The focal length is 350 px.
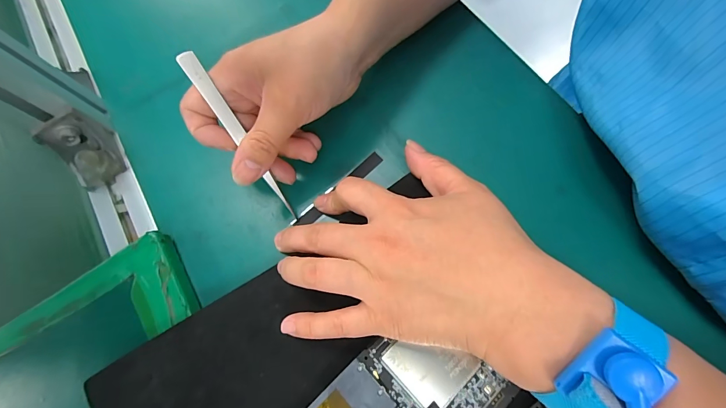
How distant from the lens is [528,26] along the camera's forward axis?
101.0 centimetres

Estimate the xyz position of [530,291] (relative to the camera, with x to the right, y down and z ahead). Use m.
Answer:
(0.075, 0.039, 0.158)

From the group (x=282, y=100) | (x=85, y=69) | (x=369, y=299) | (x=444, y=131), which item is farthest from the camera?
(x=85, y=69)

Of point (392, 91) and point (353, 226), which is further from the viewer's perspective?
point (392, 91)

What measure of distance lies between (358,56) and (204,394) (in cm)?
22.2

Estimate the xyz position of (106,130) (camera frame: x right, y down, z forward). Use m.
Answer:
(-0.212, -0.061, 0.291)

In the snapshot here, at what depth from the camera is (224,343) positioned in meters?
0.215

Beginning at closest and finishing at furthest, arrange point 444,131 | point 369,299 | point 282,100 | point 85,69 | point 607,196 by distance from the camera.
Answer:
point 369,299 < point 282,100 < point 607,196 < point 444,131 < point 85,69

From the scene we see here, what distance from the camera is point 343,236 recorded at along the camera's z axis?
20.0 cm

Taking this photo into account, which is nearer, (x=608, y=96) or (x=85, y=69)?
(x=608, y=96)

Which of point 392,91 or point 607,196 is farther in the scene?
point 392,91

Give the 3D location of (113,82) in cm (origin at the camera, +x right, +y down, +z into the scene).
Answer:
(-22.1, -10.8, 31.2)

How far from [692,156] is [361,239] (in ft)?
0.539

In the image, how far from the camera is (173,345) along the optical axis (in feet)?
0.689

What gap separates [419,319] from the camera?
0.174 m

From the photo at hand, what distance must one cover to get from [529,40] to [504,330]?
1121 millimetres

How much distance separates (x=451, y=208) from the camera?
19.1 centimetres

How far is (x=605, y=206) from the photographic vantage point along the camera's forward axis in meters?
0.229

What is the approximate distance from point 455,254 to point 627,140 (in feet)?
0.375

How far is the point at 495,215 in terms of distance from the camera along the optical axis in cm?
18.7

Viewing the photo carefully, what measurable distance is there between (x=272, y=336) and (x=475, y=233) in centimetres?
13.7

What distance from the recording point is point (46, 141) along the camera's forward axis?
0.865 ft

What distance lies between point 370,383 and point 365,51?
202 mm
